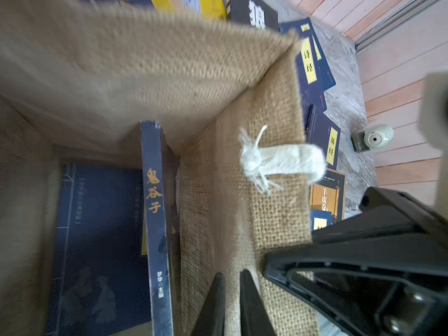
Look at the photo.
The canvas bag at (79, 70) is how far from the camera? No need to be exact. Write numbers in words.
three inches
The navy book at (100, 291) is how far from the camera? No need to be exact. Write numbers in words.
nine inches
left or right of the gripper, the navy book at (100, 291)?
left
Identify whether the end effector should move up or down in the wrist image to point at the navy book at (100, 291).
down
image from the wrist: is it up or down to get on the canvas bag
up
